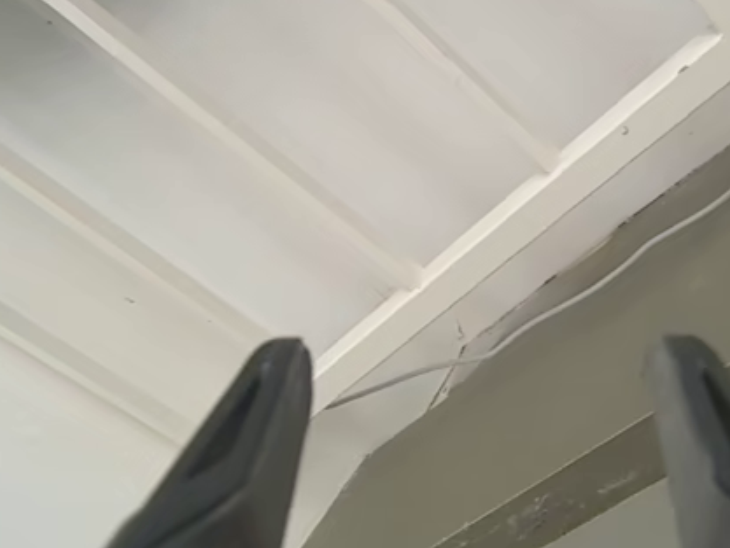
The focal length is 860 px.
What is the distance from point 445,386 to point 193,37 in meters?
0.53

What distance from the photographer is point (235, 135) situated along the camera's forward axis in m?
0.81

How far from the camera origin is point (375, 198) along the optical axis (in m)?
1.10

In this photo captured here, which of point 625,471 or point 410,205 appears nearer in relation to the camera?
point 625,471

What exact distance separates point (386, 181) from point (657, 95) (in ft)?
1.44

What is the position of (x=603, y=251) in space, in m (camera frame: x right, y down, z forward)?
(0.284, -0.026, 0.997)

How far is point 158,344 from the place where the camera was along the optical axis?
3.568 feet

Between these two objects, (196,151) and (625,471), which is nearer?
(625,471)

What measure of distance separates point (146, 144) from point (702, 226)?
2.196ft

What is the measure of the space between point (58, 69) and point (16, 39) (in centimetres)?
5.4

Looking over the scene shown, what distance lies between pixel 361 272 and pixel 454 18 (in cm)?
35.8

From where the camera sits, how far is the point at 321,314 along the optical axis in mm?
1182

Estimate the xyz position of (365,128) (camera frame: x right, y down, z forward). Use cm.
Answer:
(0.3, -17.6, 105.3)

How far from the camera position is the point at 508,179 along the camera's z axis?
1.05 m

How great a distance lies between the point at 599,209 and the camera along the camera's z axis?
3.333ft

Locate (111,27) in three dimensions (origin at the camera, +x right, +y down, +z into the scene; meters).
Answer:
(-0.218, -0.214, 0.774)

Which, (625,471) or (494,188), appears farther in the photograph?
(494,188)

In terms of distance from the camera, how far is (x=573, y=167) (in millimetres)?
756

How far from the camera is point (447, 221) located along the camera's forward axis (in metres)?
1.10

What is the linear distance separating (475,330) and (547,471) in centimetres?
34.8

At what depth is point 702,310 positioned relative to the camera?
2.517ft
